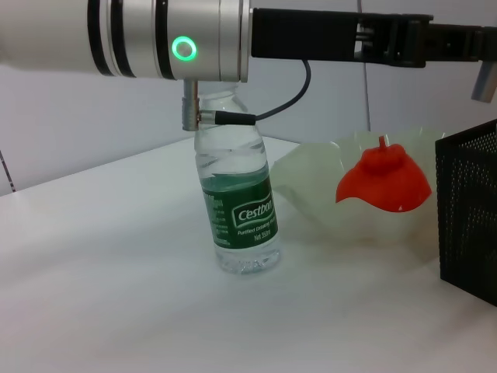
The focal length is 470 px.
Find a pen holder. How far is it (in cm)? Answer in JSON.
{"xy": [467, 155], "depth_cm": 30.5}
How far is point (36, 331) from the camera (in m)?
0.40
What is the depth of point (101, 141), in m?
0.86
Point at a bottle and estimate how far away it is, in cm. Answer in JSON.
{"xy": [231, 159], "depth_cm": 38.0}
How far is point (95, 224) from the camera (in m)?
0.60
